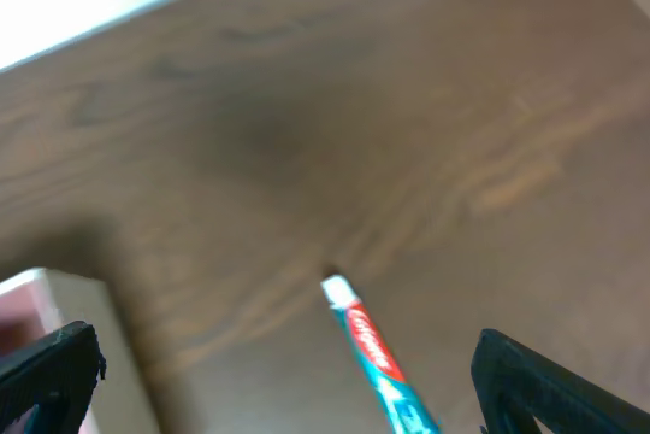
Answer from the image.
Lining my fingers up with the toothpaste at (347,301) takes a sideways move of 5.1cm to the right.
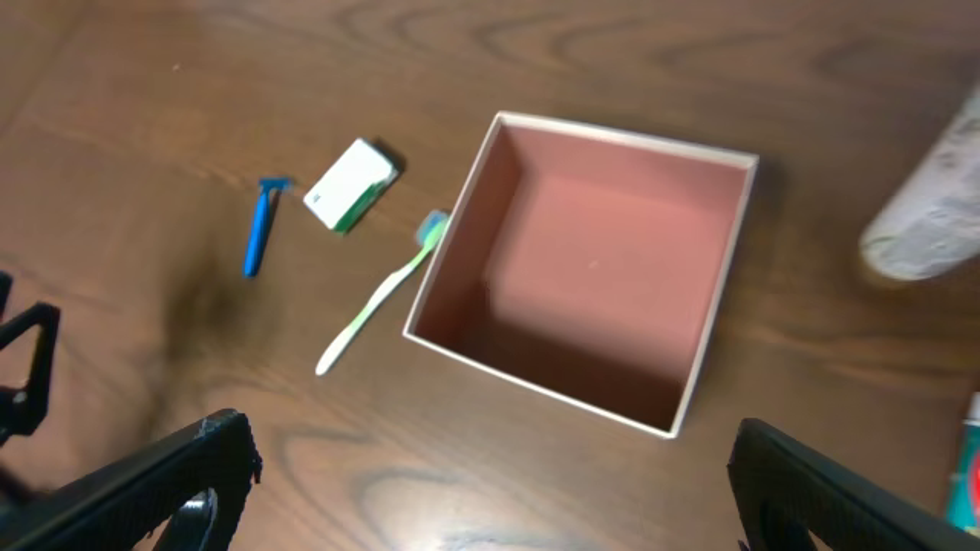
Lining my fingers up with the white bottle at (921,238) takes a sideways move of 25.5cm to the right.
